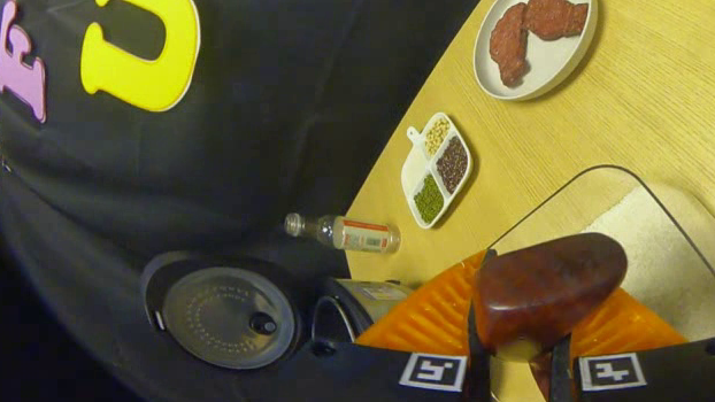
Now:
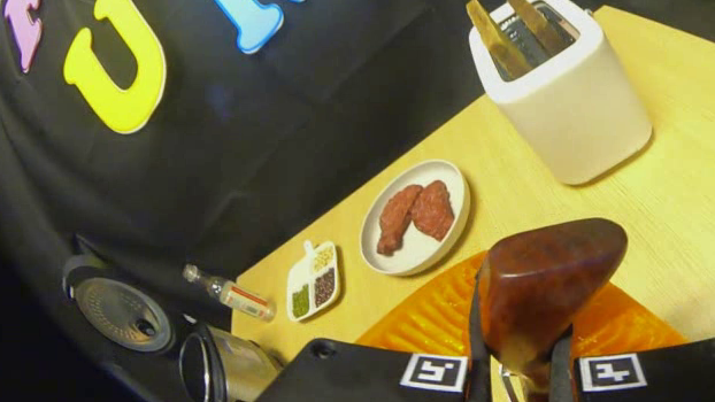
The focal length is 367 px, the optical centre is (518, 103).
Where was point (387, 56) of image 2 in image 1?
out of view
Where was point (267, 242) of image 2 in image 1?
[357, 161]
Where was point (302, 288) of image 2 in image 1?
[425, 182]
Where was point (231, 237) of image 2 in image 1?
[323, 170]
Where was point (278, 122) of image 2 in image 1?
[336, 16]
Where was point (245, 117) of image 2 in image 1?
[298, 24]
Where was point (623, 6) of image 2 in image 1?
out of view
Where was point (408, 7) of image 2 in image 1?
out of view
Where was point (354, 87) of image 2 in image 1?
out of view
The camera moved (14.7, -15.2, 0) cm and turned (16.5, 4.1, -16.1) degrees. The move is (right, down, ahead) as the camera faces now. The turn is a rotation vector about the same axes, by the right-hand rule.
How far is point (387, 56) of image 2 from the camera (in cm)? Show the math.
Match in image 1: out of view, so can't triangulate
Depth ≈ 72.4 cm
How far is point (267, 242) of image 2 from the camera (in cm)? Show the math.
Match in image 1: (357, 161)
Lens distortion: too large to triangulate
Depth ≈ 70.0 cm
